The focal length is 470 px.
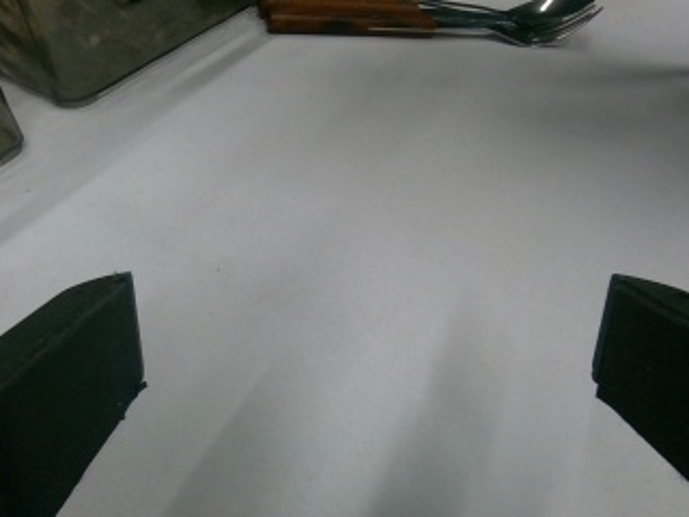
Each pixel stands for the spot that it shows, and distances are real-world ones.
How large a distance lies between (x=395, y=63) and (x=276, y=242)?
14.4cm

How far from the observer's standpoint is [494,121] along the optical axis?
23.3 centimetres

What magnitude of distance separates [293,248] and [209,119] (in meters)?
0.081

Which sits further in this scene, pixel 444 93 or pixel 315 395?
pixel 444 93

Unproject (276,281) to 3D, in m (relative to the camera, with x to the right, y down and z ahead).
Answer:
(-0.023, 0.008, 0.156)

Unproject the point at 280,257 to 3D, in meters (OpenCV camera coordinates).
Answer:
(-0.022, 0.000, 0.162)

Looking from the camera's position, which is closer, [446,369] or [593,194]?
[446,369]

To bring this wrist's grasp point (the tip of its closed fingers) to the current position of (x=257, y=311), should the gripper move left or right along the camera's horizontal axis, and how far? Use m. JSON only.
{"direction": "left", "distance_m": 0.033}

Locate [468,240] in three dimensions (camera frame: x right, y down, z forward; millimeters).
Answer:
(47, -7, 180)

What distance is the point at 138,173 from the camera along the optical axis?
0.583 ft

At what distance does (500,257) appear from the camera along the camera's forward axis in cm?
17.7

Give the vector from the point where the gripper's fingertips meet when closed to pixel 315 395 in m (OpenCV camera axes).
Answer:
(-0.013, 0.031, 0.019)

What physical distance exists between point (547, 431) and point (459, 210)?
8.8 centimetres

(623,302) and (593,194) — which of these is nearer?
(623,302)

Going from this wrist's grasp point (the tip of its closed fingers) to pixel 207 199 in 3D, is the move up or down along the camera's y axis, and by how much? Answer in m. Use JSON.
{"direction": "up", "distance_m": 0.030}

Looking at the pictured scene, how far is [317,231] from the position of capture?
0.564ft

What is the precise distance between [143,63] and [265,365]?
0.164 m

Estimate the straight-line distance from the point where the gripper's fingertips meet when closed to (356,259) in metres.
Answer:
0.053

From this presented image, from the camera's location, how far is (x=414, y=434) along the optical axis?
0.130 meters

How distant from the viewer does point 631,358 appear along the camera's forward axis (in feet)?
0.241

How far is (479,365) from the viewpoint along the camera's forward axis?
147 mm

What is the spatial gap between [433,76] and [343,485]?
0.691 ft

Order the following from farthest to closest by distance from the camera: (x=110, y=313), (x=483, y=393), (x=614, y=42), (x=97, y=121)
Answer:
(x=614, y=42) > (x=97, y=121) > (x=483, y=393) > (x=110, y=313)

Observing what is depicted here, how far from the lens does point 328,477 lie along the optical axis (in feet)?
0.394

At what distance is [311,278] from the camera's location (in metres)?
0.158

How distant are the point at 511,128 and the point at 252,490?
7.80 inches

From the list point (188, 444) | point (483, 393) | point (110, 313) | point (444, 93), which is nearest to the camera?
point (110, 313)
